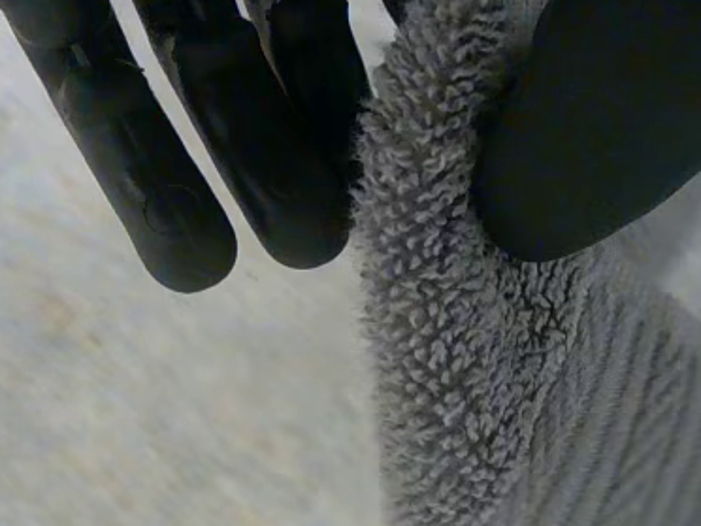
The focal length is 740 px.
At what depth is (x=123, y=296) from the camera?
563 mm

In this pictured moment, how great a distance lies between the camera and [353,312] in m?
0.580

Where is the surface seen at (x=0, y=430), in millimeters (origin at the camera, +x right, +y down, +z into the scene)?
(-250, 120, 536)

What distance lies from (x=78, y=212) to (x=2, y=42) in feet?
0.493

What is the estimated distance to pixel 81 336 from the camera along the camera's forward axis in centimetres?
55.4

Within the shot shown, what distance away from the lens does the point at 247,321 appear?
570 mm

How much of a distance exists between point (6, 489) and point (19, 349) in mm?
99

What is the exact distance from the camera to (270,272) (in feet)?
1.899

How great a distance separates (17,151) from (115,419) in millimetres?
218

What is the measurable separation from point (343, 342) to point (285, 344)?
0.148 ft

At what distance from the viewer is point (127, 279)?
56.6 cm

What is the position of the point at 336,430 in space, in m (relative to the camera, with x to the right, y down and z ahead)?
(-0.010, 0.127, 0.562)

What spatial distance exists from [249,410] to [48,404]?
0.475 feet

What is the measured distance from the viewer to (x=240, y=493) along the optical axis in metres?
0.546

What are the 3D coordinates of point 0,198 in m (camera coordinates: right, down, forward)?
(-0.263, -0.048, 0.566)

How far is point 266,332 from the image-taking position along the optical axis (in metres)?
0.570

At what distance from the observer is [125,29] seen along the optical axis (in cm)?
60.4

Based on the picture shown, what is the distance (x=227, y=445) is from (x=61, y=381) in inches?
5.09
